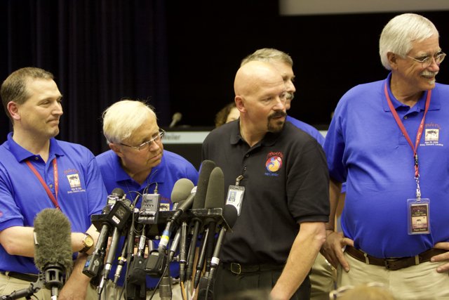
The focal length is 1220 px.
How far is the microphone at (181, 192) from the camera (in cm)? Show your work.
Opposite edges: (187, 178), (172, 202)
Physical size across the line of sight ≈ 10.9 cm
Apparent size = sqrt((187 - 172)^2 + (202 - 178)^2) = 28 px
Distance = focal length * physical size / apparent size = 1220 * 10.9 / 28 = 474.9 cm
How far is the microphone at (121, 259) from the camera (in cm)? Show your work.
Opposite edges: (126, 238), (116, 285)
Physical size across the line of sight ≈ 17.8 cm
Apparent size = sqrt((126 - 116)^2 + (285 - 238)^2) = 48 px
Distance = focal length * physical size / apparent size = 1220 * 17.8 / 48 = 452.4 cm
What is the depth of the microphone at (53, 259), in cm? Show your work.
Opposite edges: (52, 208), (54, 299)
Physical size across the line of sight ≈ 35.1 cm
Apparent size = sqrt((54 - 52)^2 + (299 - 208)^2) = 91 px
Distance = focal length * physical size / apparent size = 1220 * 35.1 / 91 = 470.6 cm
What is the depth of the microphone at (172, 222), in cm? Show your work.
Opposite edges: (194, 186), (158, 251)
Physical size across the line of sight ≈ 27.4 cm
Apparent size = sqrt((194 - 158)^2 + (251 - 186)^2) = 74 px
Distance = focal length * physical size / apparent size = 1220 * 27.4 / 74 = 451.7 cm
